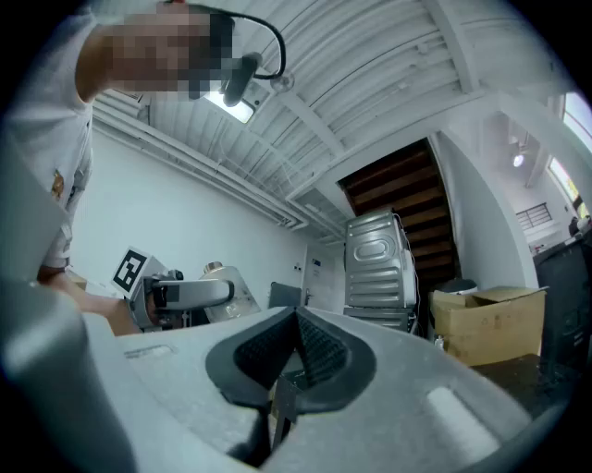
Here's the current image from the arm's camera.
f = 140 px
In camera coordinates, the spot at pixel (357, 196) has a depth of 77.0 inches.
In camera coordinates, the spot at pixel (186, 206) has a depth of 66.5 inches.
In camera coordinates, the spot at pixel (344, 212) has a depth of 90.9 inches.
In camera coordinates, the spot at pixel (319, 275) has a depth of 122.9 inches.
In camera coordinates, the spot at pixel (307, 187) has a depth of 76.3 inches.
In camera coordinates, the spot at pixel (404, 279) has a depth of 32.7 inches.
